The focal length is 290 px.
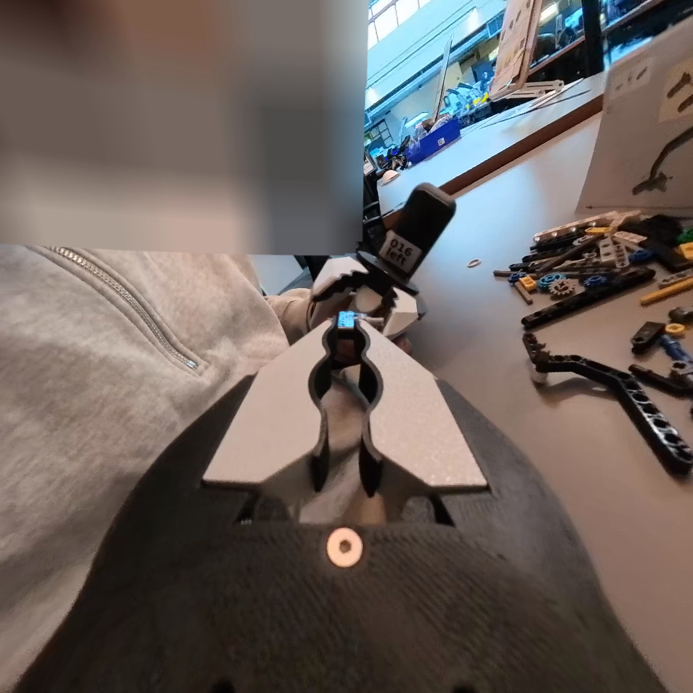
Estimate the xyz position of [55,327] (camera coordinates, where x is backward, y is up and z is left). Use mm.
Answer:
(-146, 10, 146)

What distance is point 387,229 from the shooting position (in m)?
0.816

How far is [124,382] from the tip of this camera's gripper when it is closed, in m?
0.124

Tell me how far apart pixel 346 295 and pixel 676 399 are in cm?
21.6

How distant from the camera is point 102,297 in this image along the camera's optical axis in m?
0.170

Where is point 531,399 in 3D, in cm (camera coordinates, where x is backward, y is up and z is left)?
(-18.0, -3.3, -11.5)

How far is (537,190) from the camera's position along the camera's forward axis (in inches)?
18.00

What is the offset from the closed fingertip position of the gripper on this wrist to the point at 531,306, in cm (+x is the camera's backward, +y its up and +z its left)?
(-9.7, 2.0, -15.9)

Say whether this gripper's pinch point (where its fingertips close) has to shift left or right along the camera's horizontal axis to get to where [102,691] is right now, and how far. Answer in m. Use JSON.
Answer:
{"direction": "left", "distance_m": 0.031}

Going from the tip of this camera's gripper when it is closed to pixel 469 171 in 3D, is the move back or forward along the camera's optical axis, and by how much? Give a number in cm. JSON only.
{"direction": "forward", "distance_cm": 58.8}

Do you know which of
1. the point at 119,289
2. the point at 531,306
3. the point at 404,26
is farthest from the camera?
the point at 404,26

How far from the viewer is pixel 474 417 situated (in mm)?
80

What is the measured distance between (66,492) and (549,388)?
257 mm

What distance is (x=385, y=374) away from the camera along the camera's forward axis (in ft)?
0.314

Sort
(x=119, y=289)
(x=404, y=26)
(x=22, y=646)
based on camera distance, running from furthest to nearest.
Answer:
(x=404, y=26) → (x=119, y=289) → (x=22, y=646)

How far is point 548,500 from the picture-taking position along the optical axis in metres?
0.061

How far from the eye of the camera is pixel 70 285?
6.33 inches

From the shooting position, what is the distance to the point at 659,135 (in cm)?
23.8

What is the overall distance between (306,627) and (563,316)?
0.838 ft

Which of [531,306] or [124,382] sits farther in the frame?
[531,306]

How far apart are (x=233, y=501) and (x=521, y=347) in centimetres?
22.2

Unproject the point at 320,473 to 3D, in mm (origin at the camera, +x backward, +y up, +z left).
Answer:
(-76, -33, 7)

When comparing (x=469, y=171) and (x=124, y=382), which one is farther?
(x=469, y=171)

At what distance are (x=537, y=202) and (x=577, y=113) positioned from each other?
1.528 feet

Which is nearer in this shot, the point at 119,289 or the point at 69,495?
the point at 69,495

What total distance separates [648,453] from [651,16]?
3.267m

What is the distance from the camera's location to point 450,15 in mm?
4447
